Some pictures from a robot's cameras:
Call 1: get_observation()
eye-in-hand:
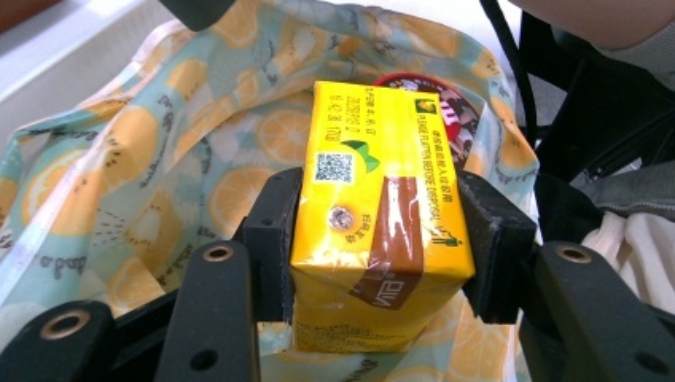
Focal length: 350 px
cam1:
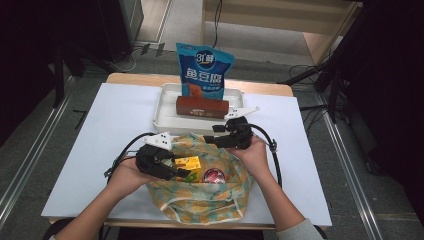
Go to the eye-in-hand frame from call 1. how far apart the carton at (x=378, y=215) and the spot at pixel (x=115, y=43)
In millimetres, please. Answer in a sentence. The real-world distance between the carton at (x=378, y=215) and the spot at pixel (x=115, y=43) is approximately 212mm.
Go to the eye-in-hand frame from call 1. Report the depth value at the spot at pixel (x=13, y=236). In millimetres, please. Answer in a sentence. The spot at pixel (x=13, y=236) sits 120mm from the camera.
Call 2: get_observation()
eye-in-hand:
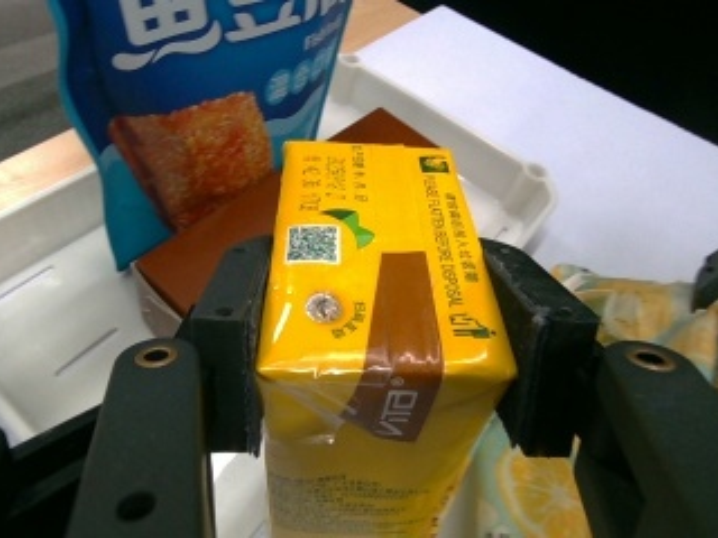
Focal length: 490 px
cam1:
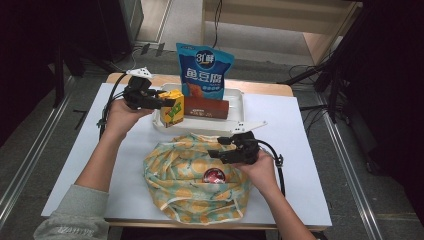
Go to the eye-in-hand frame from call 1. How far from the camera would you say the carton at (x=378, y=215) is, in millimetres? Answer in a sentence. From the lens, the carton at (x=378, y=215) is about 82mm away.
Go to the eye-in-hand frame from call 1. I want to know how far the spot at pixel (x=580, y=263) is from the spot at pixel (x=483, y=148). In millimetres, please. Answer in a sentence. The distance of the spot at pixel (x=580, y=263) from the spot at pixel (x=483, y=148) is about 111mm.
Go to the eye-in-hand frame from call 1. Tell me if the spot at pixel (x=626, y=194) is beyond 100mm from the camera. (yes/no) yes
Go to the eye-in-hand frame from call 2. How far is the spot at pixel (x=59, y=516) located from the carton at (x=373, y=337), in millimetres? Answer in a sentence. The real-world distance between the spot at pixel (x=59, y=516) and the carton at (x=373, y=337) is approximately 50mm.
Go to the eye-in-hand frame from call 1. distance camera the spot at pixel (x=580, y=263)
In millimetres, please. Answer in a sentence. The camera is separated from the spot at pixel (x=580, y=263) by 65mm.
